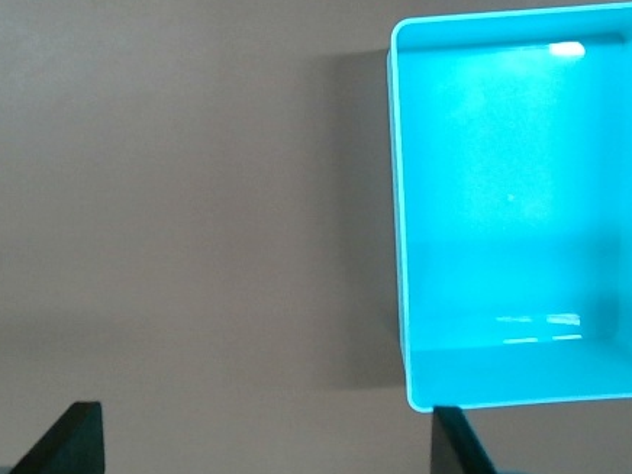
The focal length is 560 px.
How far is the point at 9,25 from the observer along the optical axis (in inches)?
20.00

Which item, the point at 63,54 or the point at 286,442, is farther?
the point at 286,442

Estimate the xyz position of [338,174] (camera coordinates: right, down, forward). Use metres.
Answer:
(0.021, -0.060, 0.538)

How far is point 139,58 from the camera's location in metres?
0.515

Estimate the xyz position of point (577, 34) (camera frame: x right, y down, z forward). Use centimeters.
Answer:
(23.6, -18.3, 49.9)

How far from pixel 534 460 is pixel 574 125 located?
0.350 meters

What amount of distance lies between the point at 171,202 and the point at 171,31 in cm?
16.1

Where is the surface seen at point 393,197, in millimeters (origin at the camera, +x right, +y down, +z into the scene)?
(75, -38, 543)

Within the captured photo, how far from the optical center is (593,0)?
1.662 ft

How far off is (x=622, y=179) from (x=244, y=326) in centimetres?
39.7

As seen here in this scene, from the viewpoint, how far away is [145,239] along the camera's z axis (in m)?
0.551

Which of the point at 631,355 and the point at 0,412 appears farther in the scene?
the point at 0,412

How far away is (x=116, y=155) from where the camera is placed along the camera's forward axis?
1.751 ft

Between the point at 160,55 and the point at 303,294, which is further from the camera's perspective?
the point at 303,294

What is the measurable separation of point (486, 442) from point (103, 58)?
21.39 inches

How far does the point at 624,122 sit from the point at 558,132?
0.062 metres

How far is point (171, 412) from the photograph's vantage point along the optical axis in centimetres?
59.0

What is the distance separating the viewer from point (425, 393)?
0.496m

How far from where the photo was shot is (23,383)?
22.92 inches

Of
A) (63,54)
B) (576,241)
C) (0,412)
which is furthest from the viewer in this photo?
(0,412)

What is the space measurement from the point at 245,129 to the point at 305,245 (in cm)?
12.6

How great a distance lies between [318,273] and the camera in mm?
559

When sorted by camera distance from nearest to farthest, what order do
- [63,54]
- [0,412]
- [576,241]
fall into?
[63,54]
[576,241]
[0,412]
